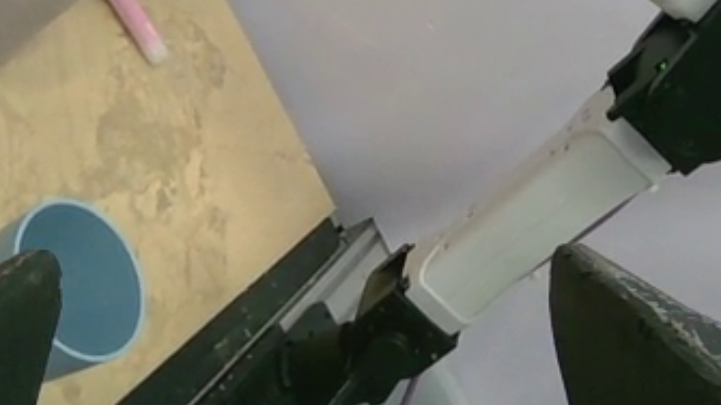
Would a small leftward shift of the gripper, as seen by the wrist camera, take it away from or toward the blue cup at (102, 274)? toward
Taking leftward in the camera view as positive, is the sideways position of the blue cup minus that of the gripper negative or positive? positive
